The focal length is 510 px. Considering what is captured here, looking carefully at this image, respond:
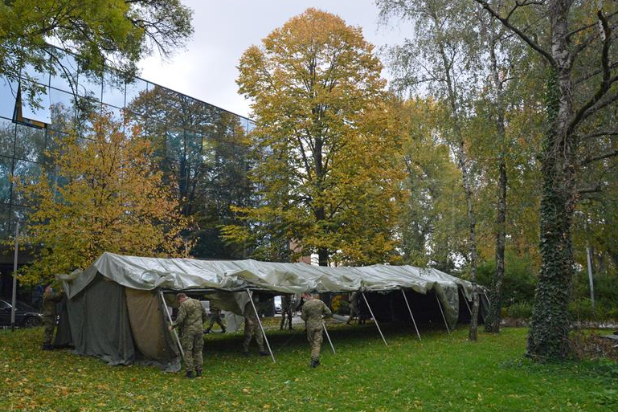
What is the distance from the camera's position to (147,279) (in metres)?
11.4

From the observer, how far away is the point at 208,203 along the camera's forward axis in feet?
87.8

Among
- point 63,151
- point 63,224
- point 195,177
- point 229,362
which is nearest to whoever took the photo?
point 229,362

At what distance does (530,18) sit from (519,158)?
3.74 metres

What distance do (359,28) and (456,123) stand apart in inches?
369

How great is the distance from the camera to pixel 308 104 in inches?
866

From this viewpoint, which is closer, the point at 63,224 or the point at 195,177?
the point at 63,224

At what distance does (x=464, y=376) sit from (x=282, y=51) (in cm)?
1735

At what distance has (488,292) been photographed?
2362 cm

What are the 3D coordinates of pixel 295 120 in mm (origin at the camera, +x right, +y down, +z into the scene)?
(-595, -3751, 22274)

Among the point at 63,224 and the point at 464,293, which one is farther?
the point at 464,293

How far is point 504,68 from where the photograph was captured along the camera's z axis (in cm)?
1596

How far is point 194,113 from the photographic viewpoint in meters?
27.0

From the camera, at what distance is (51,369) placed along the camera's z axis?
34.5 ft

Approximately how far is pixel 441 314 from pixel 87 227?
1397 centimetres

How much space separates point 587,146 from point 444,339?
7.81 meters

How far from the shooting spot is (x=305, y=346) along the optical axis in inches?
603

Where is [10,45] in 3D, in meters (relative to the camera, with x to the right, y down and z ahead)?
(-5.84, -3.15, 10.03)

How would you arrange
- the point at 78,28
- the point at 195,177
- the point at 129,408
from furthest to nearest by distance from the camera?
the point at 195,177, the point at 78,28, the point at 129,408

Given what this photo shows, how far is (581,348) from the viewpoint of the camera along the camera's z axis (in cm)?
1108

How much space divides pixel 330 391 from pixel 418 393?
152 cm

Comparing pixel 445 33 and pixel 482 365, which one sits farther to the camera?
pixel 445 33

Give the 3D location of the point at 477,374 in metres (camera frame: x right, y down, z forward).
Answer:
(3.31, 3.31, 10.01)
